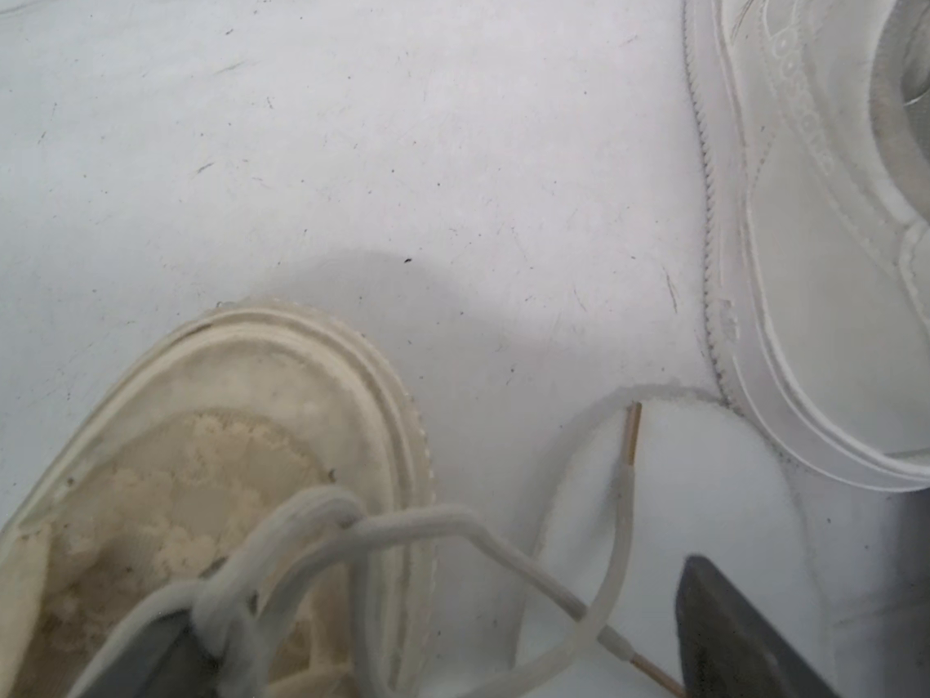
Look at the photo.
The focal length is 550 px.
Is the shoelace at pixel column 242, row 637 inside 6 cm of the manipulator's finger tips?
Yes.
